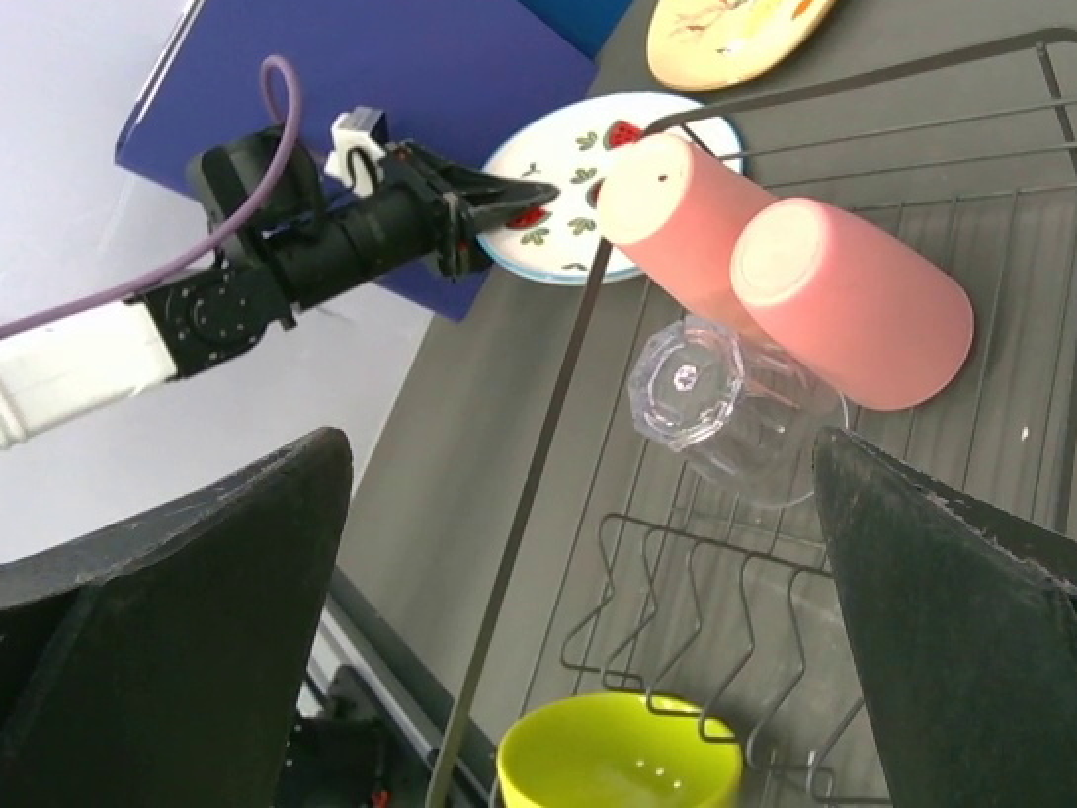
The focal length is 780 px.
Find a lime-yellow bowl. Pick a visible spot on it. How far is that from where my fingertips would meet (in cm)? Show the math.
Where the fingertips would meet: at (581, 445), depth ~ 14.9 cm
Lime-yellow bowl: at (597, 749), depth ~ 39.2 cm
Ahead = object depth - fingertip depth = 39.2 - 14.9 = 24.3 cm
Right of the fingertips ~ 0.2 cm
Down from the fingertips ~ 18.9 cm
Straight-line distance = sqrt(ahead**2 + right**2 + down**2) = sqrt(24.3**2 + 0.2**2 + 18.9**2) = 30.8 cm
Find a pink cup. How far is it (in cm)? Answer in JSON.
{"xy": [834, 289], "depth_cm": 31.7}
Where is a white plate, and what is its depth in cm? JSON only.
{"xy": [564, 147], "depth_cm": 62.2}
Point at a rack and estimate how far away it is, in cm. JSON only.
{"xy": [694, 595], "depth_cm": 44.5}
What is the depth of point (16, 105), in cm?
63.3
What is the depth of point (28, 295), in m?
0.66
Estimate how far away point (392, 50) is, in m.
0.64
